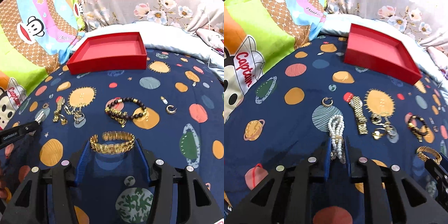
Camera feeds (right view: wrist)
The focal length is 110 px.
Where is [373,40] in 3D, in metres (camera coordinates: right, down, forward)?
(0.160, -0.306, 0.355)

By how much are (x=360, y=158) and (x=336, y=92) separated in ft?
0.452

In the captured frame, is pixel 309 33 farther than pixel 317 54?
Yes

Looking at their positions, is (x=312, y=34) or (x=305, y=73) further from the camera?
(x=312, y=34)

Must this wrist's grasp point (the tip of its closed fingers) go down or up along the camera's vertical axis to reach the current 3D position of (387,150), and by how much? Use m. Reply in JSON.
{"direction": "down", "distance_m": 0.026}

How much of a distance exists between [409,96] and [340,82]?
0.187m

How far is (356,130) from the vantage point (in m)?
0.156

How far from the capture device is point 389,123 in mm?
174

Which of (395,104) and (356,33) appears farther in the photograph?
(356,33)

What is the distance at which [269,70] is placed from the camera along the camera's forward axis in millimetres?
203

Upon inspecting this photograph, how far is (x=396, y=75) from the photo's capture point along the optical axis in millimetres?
250

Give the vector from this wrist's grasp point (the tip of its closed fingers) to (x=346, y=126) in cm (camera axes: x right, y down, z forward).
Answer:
(1.5, -1.3, 2.7)

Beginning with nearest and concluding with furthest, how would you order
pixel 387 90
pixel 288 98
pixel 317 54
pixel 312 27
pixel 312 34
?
pixel 288 98, pixel 387 90, pixel 317 54, pixel 312 27, pixel 312 34

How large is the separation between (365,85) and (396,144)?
0.134m

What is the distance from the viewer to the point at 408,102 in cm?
21.7

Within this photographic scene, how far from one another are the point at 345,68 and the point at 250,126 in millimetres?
230

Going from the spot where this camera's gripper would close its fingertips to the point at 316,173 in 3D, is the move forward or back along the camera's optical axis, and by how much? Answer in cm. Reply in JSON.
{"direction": "back", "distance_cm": 6.9}

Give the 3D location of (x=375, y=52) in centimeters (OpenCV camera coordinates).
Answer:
(13.7, -20.8, 30.9)

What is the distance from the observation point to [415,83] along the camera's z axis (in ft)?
0.848

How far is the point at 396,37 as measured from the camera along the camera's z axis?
641mm

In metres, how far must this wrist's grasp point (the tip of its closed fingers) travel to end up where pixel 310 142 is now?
0.037

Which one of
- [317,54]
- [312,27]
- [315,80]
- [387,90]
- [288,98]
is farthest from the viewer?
[312,27]

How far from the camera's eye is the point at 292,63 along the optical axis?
22.7cm

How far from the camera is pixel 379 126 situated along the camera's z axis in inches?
6.58

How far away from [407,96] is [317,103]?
0.743ft

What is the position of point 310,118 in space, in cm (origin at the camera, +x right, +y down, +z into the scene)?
(-3.8, 0.9, 15.5)

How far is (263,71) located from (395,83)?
33.5 centimetres
